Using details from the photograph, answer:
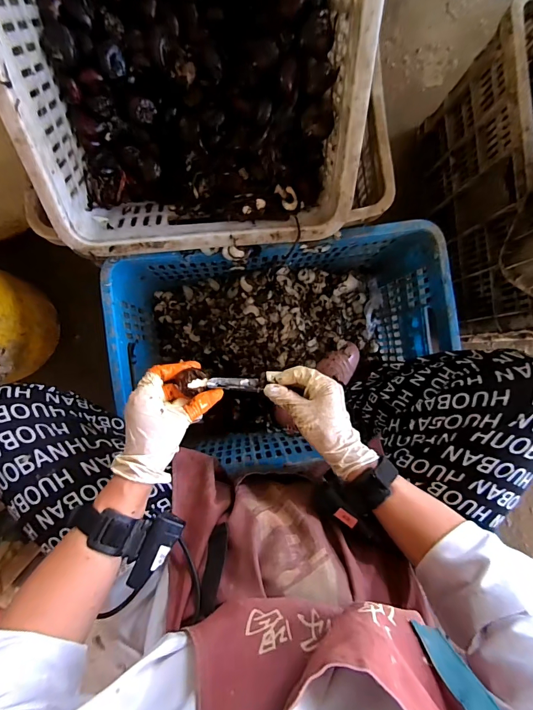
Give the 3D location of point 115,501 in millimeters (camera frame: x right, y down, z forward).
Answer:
(-145, 140, 339)

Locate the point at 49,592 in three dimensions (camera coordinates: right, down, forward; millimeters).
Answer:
(-189, 207, 308)

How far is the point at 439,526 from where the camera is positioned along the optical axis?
1.149 ft

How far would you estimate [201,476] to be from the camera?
458 millimetres

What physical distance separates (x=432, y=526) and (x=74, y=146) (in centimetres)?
60.4

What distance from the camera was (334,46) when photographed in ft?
1.275

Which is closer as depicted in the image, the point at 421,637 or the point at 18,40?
the point at 421,637

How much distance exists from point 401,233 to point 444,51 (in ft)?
2.156

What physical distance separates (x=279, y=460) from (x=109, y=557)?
263 mm

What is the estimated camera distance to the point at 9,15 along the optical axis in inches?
13.16

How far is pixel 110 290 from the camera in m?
0.494

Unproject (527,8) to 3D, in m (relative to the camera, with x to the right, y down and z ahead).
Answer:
(0.398, -0.530, 0.542)

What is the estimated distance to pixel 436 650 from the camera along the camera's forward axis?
23.6 centimetres

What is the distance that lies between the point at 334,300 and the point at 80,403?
0.502m

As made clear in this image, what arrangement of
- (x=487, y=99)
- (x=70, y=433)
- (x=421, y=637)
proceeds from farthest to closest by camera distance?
(x=487, y=99), (x=70, y=433), (x=421, y=637)

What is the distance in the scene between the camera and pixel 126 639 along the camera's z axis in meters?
0.406

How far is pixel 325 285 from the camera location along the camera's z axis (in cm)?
71.8

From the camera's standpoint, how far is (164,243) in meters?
0.444

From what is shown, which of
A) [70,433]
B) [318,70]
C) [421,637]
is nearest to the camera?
[421,637]

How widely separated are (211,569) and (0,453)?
0.889 ft

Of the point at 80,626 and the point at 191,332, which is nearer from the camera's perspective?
the point at 80,626

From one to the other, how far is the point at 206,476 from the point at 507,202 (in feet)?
2.092

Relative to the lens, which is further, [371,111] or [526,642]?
[371,111]
